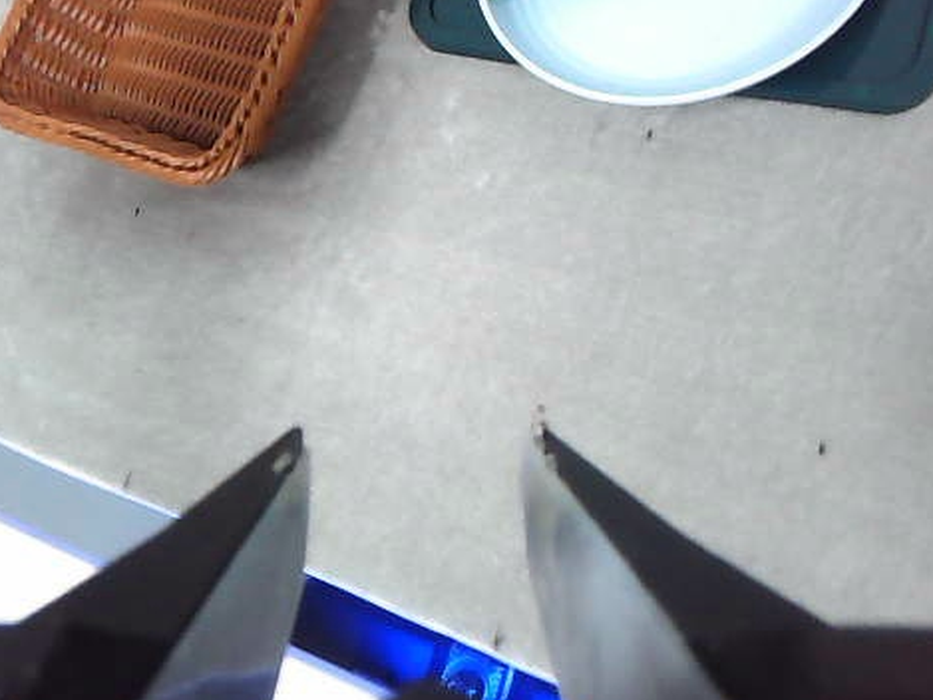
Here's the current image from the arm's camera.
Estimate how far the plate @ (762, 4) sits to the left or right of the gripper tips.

right 165 millimeters

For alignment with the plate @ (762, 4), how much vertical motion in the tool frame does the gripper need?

up 38 millimeters

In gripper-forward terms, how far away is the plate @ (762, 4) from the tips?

345 millimeters

